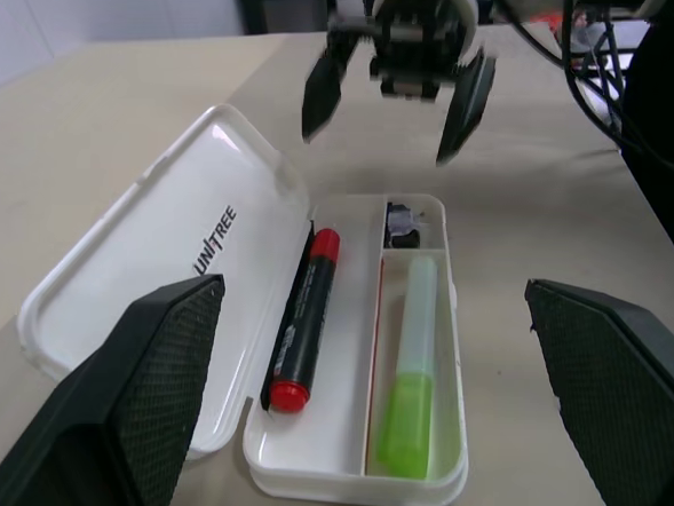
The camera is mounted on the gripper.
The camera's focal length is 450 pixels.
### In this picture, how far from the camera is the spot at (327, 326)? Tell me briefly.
Around 0.238m.

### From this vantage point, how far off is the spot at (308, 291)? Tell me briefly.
I'd say 0.233m.

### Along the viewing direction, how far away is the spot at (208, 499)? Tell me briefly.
It's about 0.171m away.

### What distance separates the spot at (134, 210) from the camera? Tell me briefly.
That's 0.171m.

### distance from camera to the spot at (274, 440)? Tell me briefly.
Roughly 0.188m.

